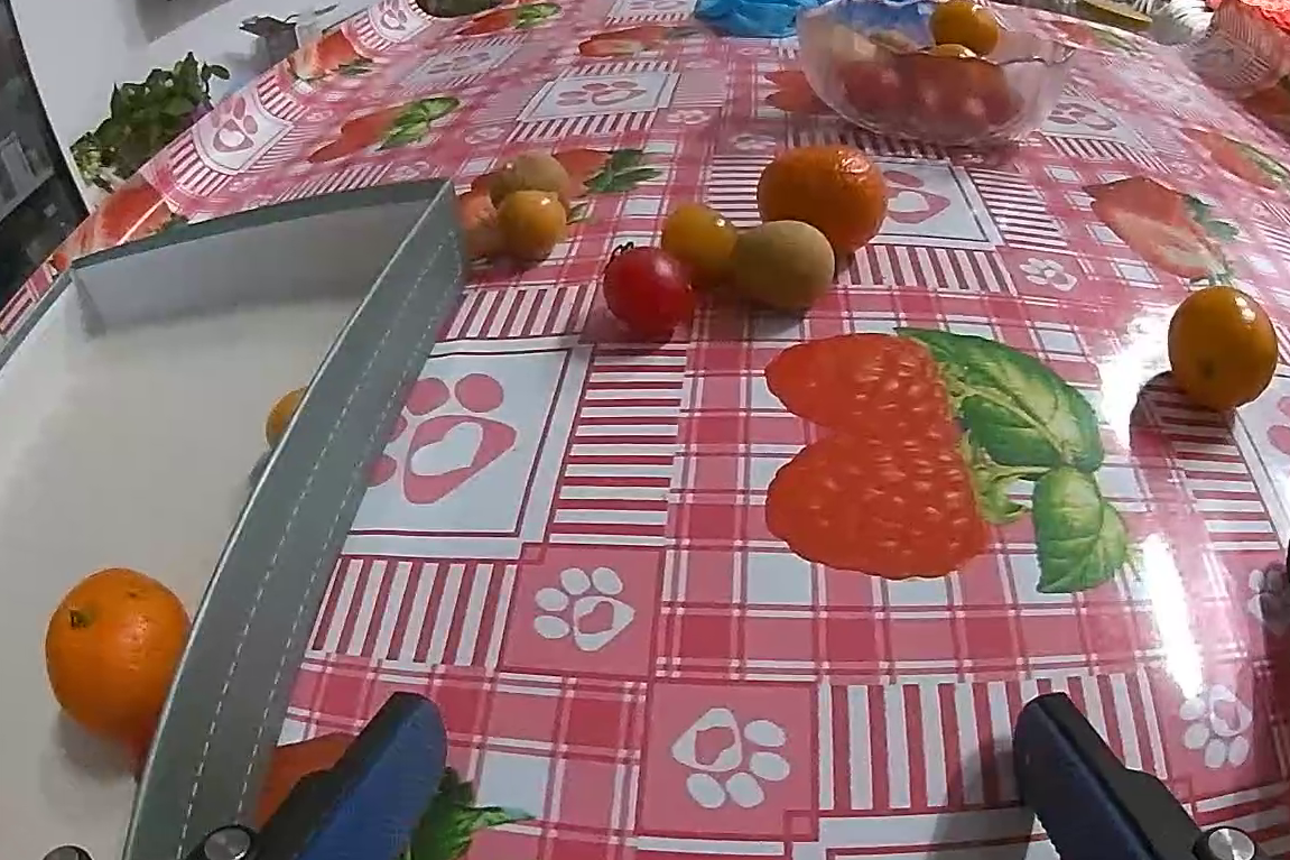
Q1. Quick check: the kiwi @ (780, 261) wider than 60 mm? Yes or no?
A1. No

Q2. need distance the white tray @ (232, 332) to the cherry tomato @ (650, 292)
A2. 160 mm

